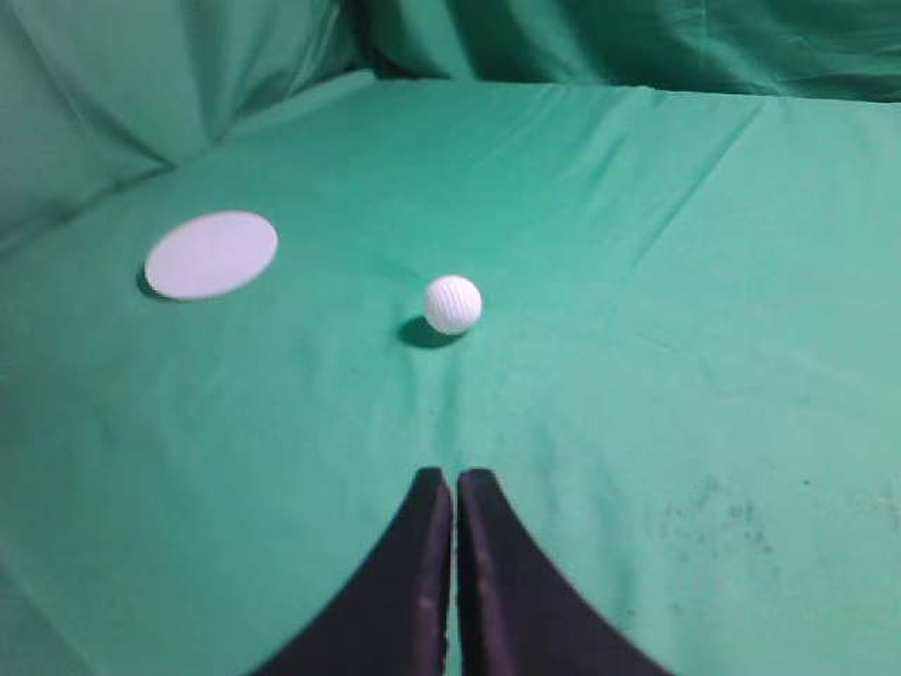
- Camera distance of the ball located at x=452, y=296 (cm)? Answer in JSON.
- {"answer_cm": 46.4}
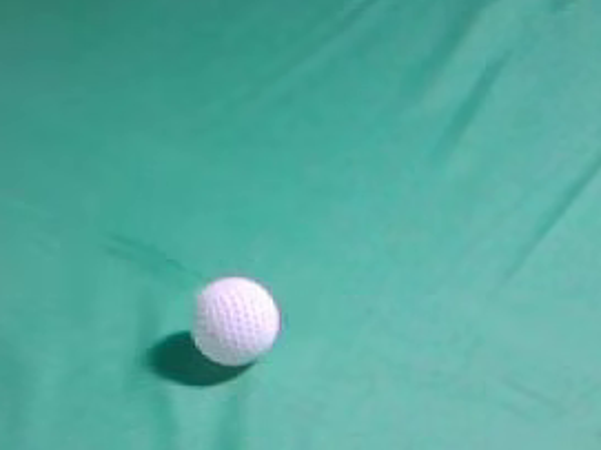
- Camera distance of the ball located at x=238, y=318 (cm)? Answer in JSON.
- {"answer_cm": 48.7}
